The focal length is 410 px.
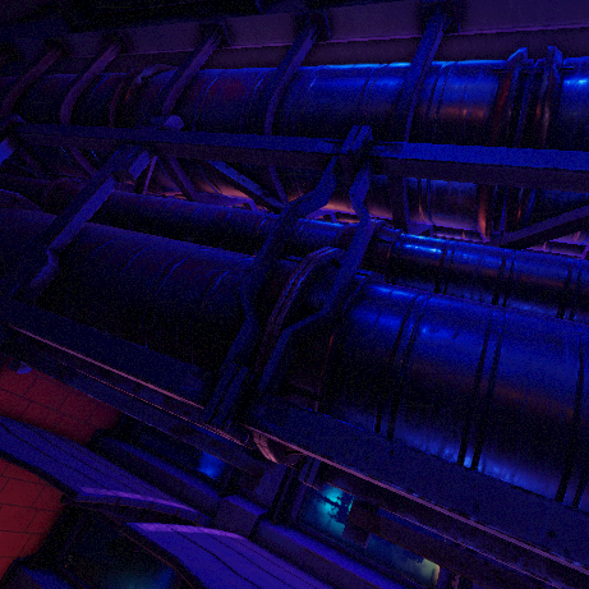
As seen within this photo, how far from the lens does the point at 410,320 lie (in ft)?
8.71

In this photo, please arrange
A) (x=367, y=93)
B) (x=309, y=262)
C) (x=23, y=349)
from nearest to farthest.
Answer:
(x=309, y=262)
(x=23, y=349)
(x=367, y=93)

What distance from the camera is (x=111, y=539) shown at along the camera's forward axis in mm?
10430

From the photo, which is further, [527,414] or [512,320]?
[512,320]

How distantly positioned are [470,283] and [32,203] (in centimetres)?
597

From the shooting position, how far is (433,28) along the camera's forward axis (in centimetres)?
388

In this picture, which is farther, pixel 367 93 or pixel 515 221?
pixel 367 93

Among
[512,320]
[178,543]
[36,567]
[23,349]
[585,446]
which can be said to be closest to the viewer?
[585,446]

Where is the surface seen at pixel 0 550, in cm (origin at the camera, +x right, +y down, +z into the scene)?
(-642, 554, 967)

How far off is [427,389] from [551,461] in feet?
2.25

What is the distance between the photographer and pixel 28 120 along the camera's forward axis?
6.57 metres

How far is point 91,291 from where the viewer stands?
3.76m

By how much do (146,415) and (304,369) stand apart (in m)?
1.88

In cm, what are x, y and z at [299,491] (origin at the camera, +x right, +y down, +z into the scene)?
(13, 435, 951)

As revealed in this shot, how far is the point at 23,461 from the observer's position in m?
6.23

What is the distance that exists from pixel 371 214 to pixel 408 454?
10.7 ft

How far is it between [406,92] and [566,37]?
1892 mm

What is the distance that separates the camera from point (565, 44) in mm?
3893

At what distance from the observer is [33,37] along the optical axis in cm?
709

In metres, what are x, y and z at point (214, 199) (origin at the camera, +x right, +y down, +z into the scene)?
(-1.20, -1.44, 6.07)

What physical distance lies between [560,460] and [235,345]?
187cm

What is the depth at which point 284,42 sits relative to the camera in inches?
202

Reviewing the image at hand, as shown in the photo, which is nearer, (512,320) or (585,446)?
(585,446)
